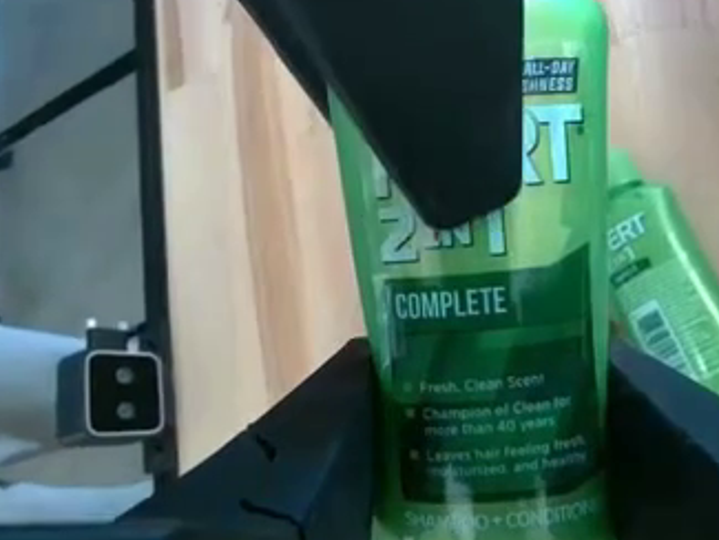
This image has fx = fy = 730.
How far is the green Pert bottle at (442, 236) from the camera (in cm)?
9.0
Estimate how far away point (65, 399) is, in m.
0.36
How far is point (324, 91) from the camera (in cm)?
11.0
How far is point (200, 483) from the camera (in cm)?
6.4
